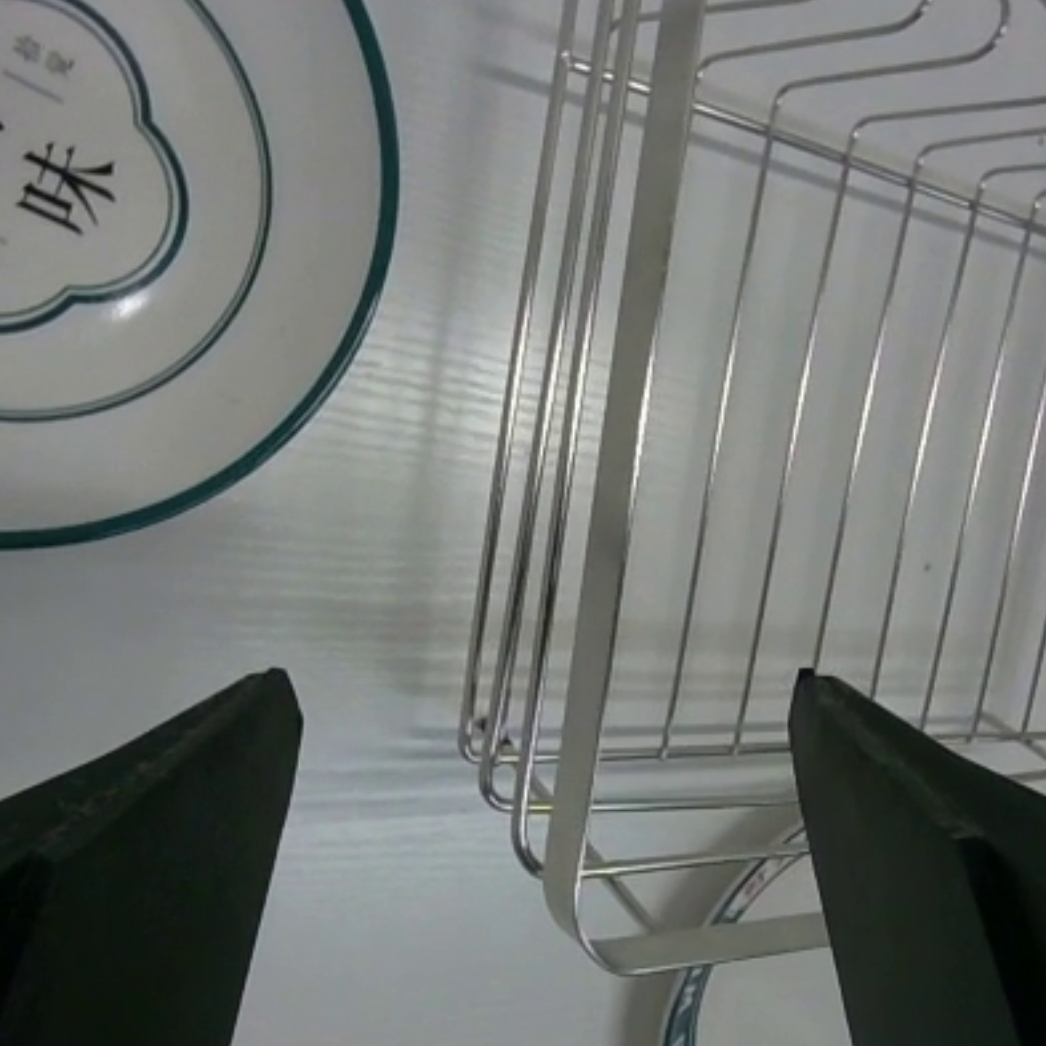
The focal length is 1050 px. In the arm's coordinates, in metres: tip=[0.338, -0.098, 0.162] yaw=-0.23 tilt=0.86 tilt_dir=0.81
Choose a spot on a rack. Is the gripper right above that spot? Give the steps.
Rack: pixel (903, 208)
Where the gripper would land: (268, 555)
Error right in the image ≈ 0.226 m
Error up in the image ≈ 0.106 m
Image right, in the arm's axes = (cos(yaw), sin(yaw)) = (cos(-0.23), sin(-0.23)) = (0.974, -0.228)
Image up, in the arm's axes = (-sin(yaw), cos(yaw)) = (0.228, 0.974)
Move = error right × image right + error up × image up = 0.226 × (0.974, -0.228) + 0.106 × (0.228, 0.974) = (0.244, 0.052) m
Goal = tip + move = (0.338, -0.098) + (0.244, 0.052) = (0.582, -0.046) m
Distance to move = √(0.244² + 0.052²) = 0.249 m
Lined up (within 0.02 m)? 0.249 ≥ 0.02, so no
